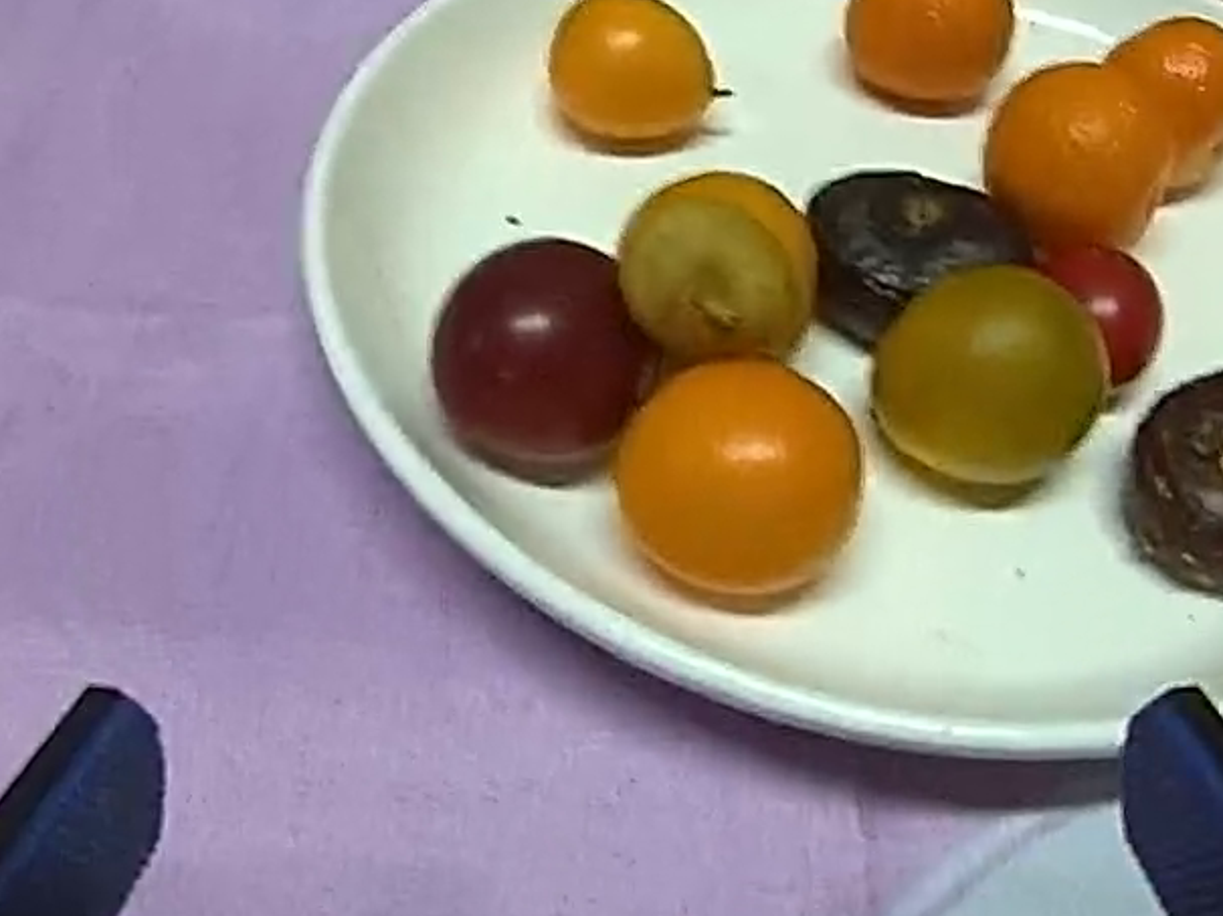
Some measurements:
Using the white plate at <1013, 637> as the origin, is the red cherry tomato at <1114, 292> up or down along the image's vertical axis?
Up.
For grasp planning: is the width of the orange fruit at <742, 455> less than 3 in?
Yep.
For a robot that picked up the red cherry tomato at <1114, 292>, which way would it carry it to reach the orange fruit at <742, 455>, left or right in the frame?
Left.
To bring the white plate at <1013, 637> to the orange fruit at <742, 455>, should the robot move it toward the left or the right side of the image?
Left.
Starting at the white plate at <1013, 637> in the picture, would you move down or up to reach the orange fruit at <742, 455>?
Up.
